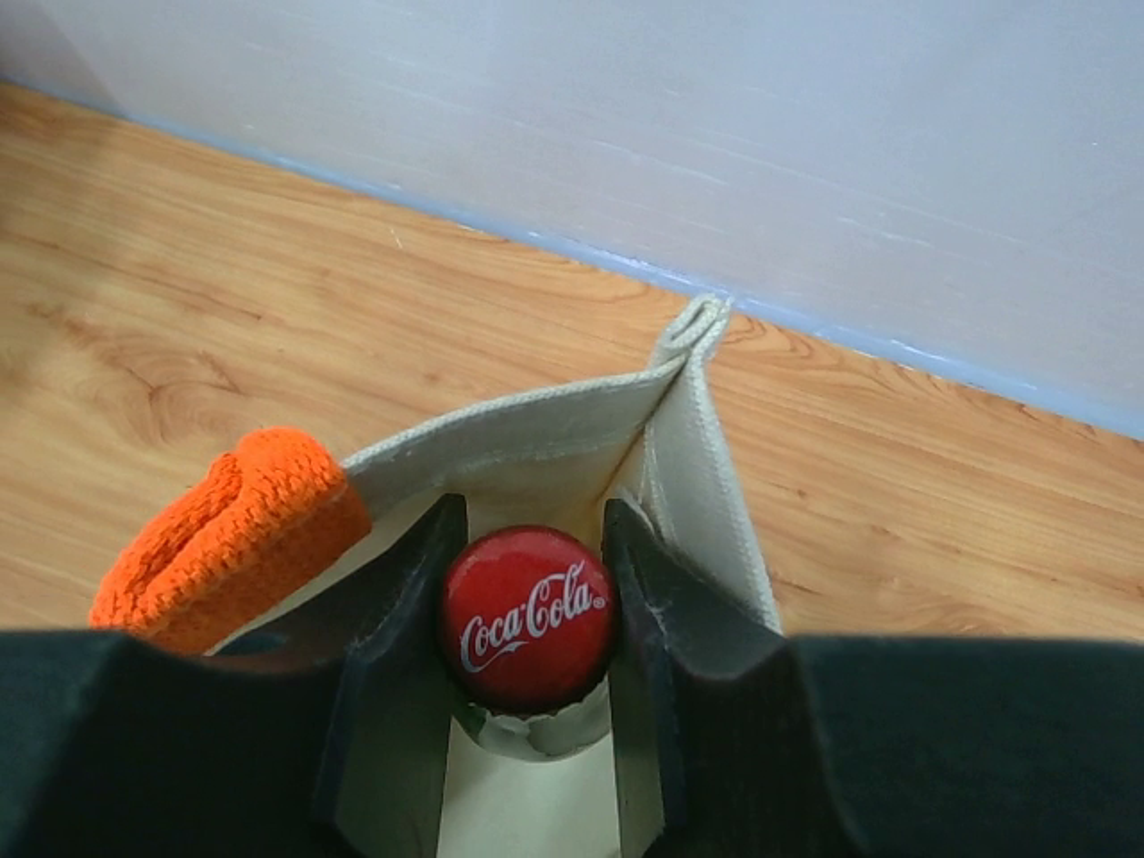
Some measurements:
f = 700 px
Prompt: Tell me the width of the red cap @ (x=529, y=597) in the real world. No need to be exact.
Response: 26 mm

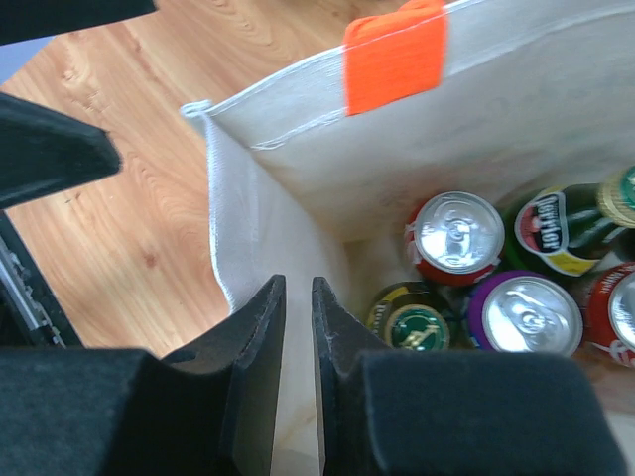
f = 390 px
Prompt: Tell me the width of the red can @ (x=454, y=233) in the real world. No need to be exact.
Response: 61 mm

